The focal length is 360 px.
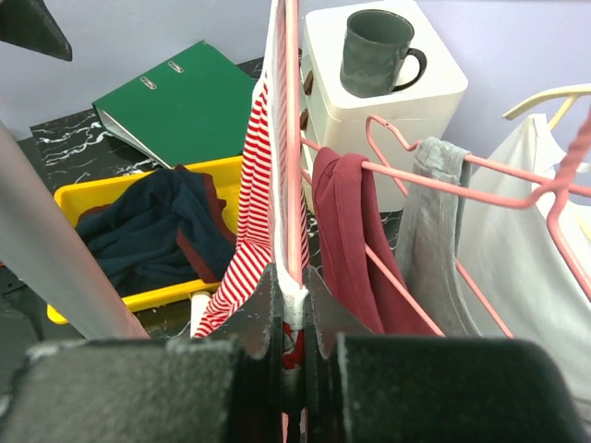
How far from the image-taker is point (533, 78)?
56.2 centimetres

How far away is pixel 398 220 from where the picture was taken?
711mm

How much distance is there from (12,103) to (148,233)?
0.484 metres

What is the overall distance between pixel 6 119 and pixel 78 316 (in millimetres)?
862

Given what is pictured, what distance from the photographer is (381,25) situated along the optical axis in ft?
1.643

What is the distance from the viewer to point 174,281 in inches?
21.70

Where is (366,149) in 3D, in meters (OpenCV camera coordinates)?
(0.105, -0.120, 0.565)

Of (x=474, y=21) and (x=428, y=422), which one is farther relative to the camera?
(x=474, y=21)

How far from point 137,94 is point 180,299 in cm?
46.4

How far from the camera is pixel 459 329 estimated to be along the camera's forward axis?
248 millimetres

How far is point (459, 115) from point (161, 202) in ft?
1.880

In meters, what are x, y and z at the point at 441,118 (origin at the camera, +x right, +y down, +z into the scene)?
(0.212, -0.159, 0.535)

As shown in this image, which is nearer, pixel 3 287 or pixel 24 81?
pixel 3 287

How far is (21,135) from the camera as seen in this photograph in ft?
2.594

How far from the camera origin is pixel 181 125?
74.7cm

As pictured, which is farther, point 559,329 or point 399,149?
point 399,149

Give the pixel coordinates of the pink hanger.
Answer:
(292, 138)

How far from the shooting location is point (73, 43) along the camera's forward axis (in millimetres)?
726
